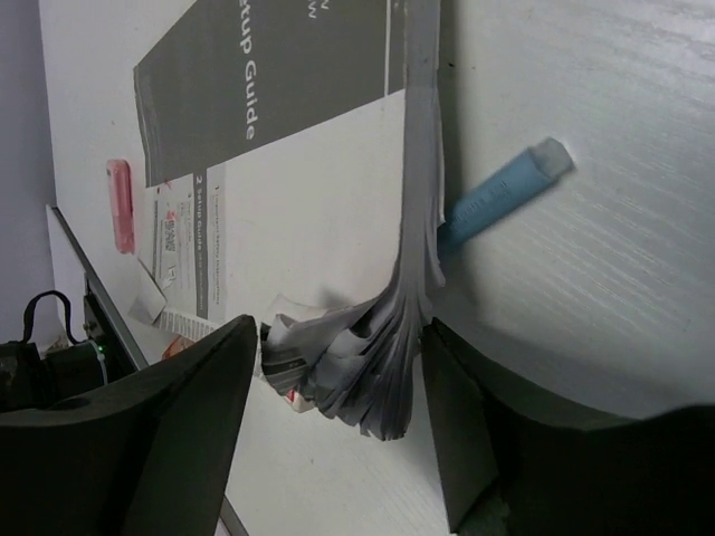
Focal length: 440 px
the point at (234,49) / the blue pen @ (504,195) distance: 0.145 metres
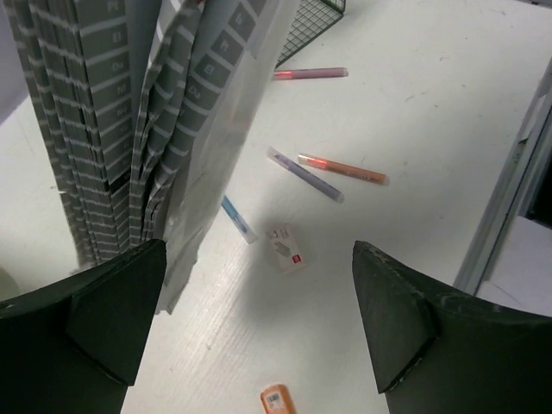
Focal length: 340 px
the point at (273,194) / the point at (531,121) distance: 0.348 metres
